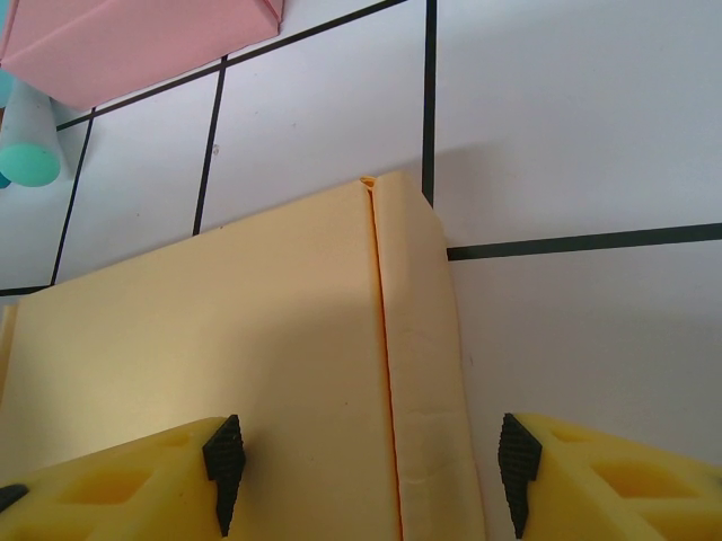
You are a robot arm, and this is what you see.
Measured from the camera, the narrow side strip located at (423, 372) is 91 millimetres away.
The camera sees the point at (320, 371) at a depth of 94 millimetres.
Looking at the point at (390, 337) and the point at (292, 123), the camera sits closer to the point at (390, 337).
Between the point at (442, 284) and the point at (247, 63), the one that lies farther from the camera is the point at (247, 63).
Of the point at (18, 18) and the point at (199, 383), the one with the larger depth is the point at (18, 18).
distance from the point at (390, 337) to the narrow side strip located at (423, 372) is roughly 10 millimetres
